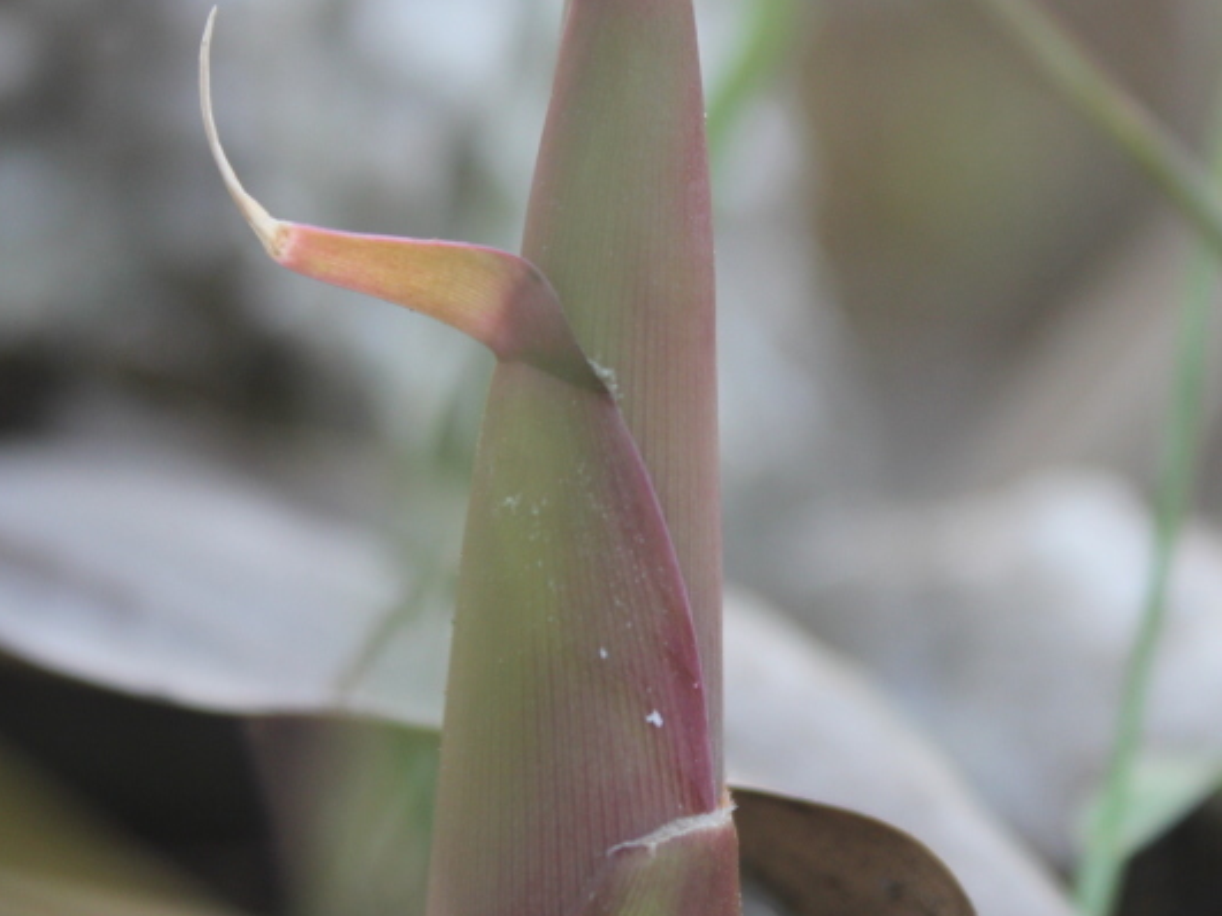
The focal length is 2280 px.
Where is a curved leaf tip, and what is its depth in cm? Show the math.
Pixel: (224, 162)
Endpoints: (208, 10), (272, 261)
Span in pixels = sqrt((272 - 208)**2 + (261 - 10)**2) = 259 px
Physical span ~ 1.7 cm
Distance = focal length * physical span / span in pixels = 2280 * 1.7 / 259 = 15.0 cm
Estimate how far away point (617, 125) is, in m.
0.16
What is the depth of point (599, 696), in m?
0.15
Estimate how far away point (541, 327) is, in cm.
15.2
